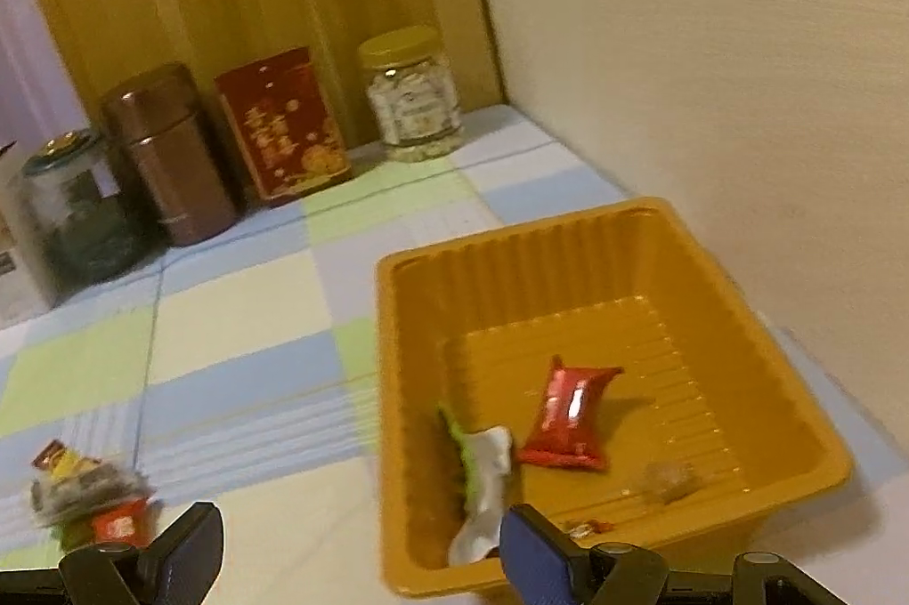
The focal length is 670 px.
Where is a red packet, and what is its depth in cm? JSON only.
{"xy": [568, 418], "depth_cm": 36.1}
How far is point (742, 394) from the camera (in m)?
0.327
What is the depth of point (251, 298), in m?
0.623
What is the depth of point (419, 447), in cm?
35.4
